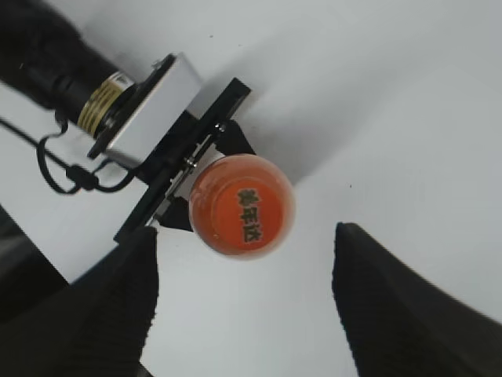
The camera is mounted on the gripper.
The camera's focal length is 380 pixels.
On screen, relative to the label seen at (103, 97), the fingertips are lower.
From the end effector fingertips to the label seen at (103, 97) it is 0.208 m.
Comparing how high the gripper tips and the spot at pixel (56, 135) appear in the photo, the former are lower.
